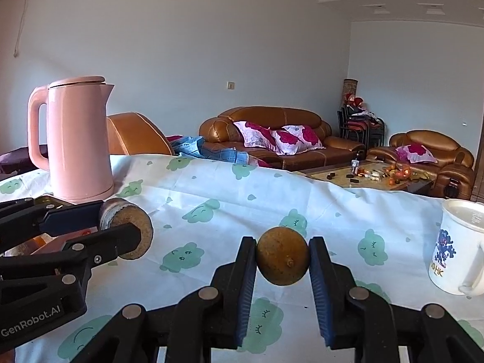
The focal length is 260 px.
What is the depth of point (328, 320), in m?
0.07
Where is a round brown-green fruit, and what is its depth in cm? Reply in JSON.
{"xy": [282, 255], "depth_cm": 10.7}
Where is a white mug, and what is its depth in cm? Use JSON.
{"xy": [465, 258], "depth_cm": 21.9}
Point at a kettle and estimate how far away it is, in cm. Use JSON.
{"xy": [77, 163], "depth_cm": 34.3}
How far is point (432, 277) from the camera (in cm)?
26.3
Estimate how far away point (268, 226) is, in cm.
37.3
